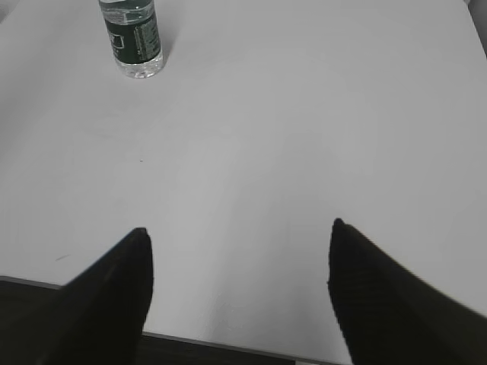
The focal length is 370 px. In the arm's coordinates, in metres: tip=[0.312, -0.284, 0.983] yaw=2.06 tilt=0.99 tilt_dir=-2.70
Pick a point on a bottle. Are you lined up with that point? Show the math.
Bottle: at (134, 38)
Where the gripper would land if it went straight down: (220, 344)
Error right in the picture ≈ -0.101 m
Error up in the picture ≈ 0.301 m
Picture right, in the arm's axes = (cos(yaw), sin(yaw)) = (cos(2.06), sin(2.06)) = (-0.470, 0.883)
Picture up, in the arm's axes = (-sin(yaw), cos(yaw)) = (-0.883, -0.470)
Move = error right * picture right + error up * picture up = -0.101 * (-0.470, 0.883) + 0.301 * (-0.883, -0.470) = (-0.218, -0.231) m
Goal = tip + move = (0.312, -0.284) + (-0.218, -0.231) = (0.094, -0.515) m
Length of the move = sqrt((-0.218)^2 + (-0.231)^2) = 0.318 m
Lined up (within 0.02 m)? 0.318 >= 0.02, so no
